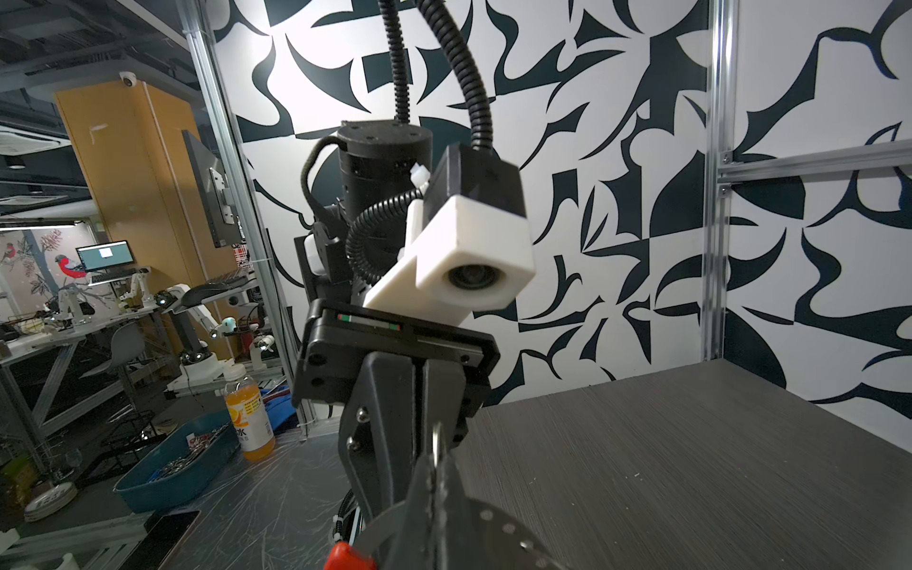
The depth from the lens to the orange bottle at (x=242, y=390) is 0.683 m.
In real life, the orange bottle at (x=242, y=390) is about 0.176 m long.
